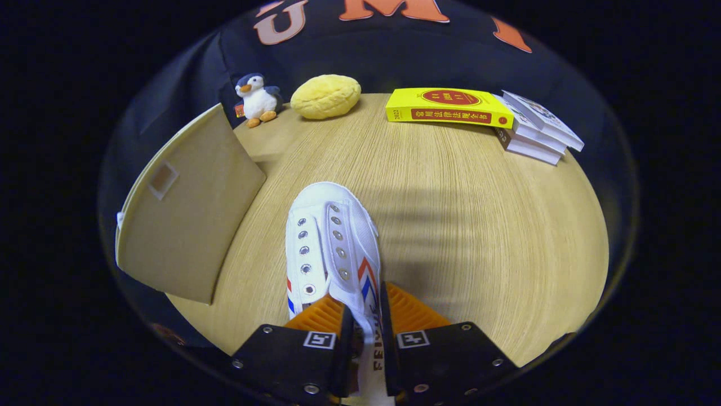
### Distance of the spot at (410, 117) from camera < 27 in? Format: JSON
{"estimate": true}

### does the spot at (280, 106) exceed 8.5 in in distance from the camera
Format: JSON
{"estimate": true}

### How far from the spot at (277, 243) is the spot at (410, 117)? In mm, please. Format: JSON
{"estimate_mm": 331}

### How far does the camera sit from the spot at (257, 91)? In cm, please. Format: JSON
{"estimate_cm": 36.5}

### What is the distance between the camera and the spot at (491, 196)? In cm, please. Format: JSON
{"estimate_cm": 20.1}

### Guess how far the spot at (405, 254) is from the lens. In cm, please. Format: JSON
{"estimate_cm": 18.0}

